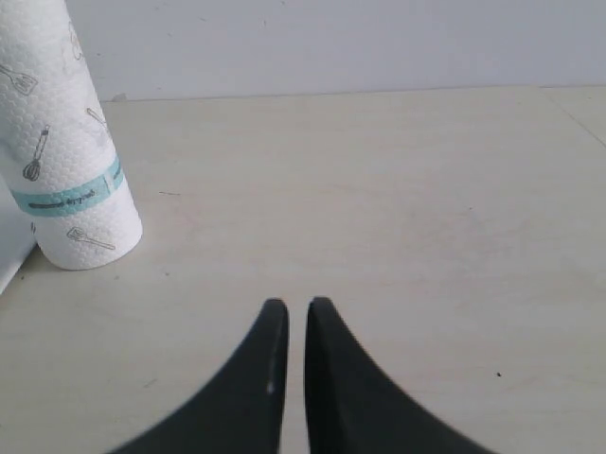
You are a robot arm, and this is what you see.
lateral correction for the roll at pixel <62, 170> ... left
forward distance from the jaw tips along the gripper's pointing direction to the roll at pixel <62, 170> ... 0.22 m
